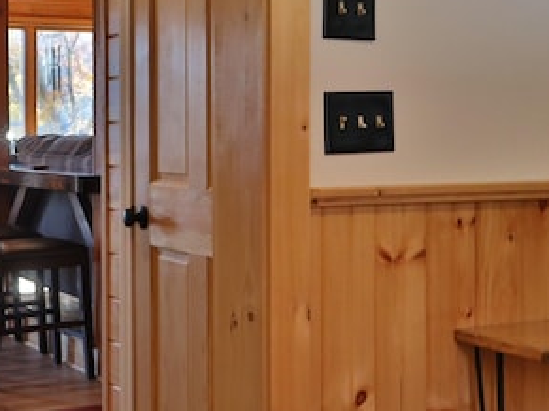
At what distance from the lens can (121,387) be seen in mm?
3346

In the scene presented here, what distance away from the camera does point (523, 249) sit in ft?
8.87

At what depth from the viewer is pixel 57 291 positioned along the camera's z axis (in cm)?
544

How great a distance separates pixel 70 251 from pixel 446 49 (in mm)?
2962

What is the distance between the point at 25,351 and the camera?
19.2 ft

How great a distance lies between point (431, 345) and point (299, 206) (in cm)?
49

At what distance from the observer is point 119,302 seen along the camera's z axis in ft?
11.0

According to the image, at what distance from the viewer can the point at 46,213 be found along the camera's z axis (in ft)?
18.7

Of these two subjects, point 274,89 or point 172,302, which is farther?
point 172,302

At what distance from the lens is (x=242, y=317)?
2.44 meters

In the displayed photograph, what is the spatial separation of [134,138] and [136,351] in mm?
616

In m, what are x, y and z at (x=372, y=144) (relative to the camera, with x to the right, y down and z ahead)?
(0.21, -0.13, 2.47)

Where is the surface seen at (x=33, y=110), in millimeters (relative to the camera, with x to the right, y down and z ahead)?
(-2135, -840, 9804)

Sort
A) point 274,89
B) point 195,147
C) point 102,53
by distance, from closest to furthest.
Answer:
point 274,89
point 195,147
point 102,53

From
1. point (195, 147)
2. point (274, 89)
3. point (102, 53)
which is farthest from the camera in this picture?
point (102, 53)

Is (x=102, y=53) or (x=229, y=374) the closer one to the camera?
(x=229, y=374)

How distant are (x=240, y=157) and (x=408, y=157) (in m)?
0.38

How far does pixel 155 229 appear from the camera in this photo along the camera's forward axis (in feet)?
10.3

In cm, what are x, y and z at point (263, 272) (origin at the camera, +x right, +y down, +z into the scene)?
(-2, 14, 236)

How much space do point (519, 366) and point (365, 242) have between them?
0.51 metres

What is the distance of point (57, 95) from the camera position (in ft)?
32.6

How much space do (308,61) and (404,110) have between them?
0.28m

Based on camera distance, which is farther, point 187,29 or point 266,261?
point 187,29
